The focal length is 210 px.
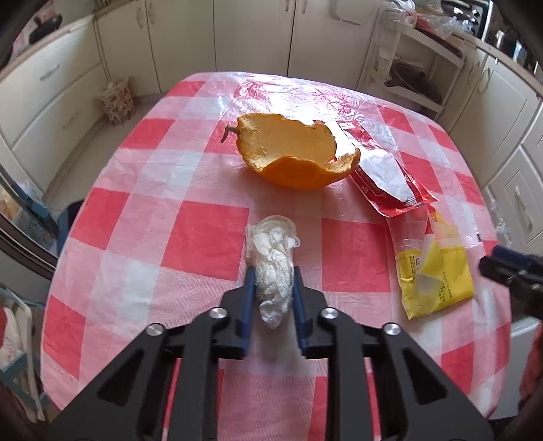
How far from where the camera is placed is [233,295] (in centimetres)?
9.6

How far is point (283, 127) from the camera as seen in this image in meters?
0.17

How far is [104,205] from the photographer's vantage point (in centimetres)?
14.5

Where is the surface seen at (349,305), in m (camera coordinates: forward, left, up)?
(0.122, -0.052, -0.055)

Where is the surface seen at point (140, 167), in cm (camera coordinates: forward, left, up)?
(16.9, 12.5, 5.1)

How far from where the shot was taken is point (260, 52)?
2.499ft

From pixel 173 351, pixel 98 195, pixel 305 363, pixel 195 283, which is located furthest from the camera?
pixel 98 195

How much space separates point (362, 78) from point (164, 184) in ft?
3.51

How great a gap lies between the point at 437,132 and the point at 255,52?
0.90 m

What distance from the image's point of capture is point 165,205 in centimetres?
15.1

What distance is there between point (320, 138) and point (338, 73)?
37.85 inches

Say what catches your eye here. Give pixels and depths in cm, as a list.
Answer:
- crumpled tissue (274, 261): 11.9 cm
- checked tablecloth (190, 210): 15.0 cm

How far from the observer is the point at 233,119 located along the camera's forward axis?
8.39 inches

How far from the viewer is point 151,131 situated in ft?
0.65

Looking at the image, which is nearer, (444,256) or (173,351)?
(173,351)

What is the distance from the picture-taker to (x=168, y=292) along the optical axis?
0.12 metres

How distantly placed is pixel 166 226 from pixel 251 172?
0.08m
